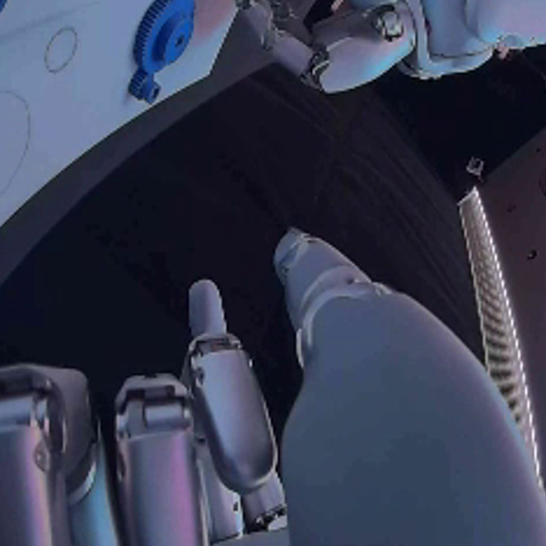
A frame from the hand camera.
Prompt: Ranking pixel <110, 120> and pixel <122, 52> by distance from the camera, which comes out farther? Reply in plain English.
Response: I'd go with pixel <110, 120>.

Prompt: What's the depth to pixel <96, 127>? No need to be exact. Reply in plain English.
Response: About 0.22 meters.

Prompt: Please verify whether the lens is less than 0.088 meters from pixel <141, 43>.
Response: no

